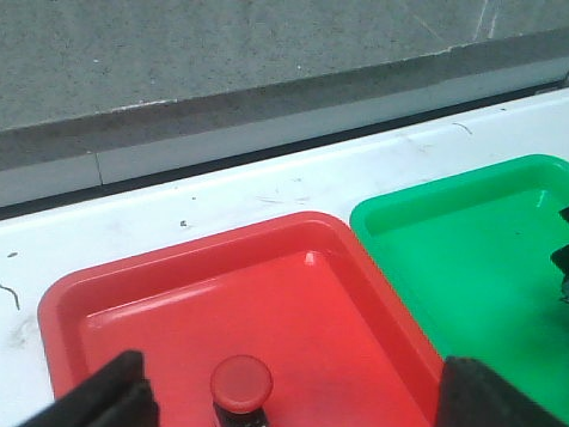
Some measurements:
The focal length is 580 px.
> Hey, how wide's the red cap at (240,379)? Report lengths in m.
0.037 meters
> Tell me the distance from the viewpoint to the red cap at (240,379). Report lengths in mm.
357 millimeters
